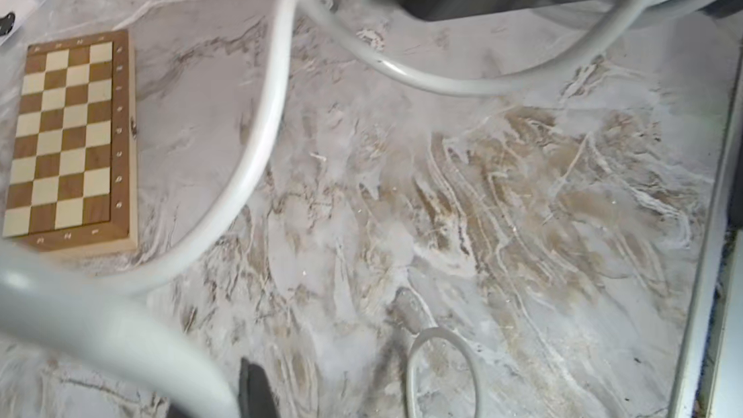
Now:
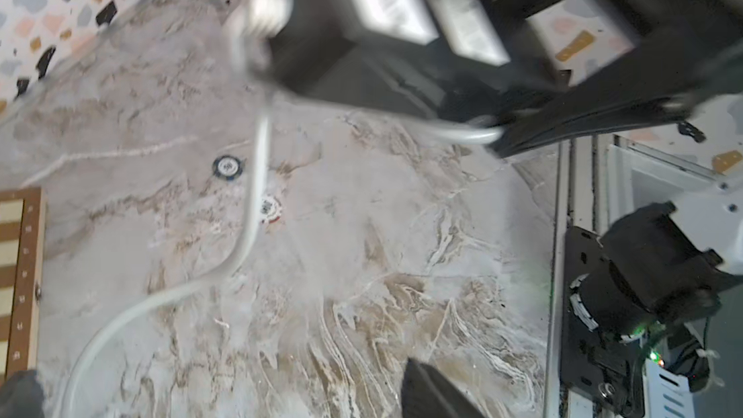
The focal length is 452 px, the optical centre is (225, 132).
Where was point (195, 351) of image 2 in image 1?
[290, 181]
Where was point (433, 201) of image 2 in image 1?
[573, 29]
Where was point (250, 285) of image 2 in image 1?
[348, 121]
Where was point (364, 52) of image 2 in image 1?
moved
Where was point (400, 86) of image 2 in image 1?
moved
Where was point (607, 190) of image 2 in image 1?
out of view
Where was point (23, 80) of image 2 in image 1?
out of view
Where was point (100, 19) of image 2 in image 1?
out of view
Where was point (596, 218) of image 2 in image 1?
out of view
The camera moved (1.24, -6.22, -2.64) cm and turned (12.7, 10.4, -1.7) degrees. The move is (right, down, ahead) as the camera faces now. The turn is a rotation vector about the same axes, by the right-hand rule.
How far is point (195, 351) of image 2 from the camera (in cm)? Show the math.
Same point in image 1: (290, 181)
Lens distortion: small, but non-square pixels can throw off triangulation
Depth by eye ≈ 45.7 cm
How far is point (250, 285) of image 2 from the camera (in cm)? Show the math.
Same point in image 1: (348, 121)
Lens distortion: small, but non-square pixels can throw off triangulation
Depth by eye ≈ 50.4 cm
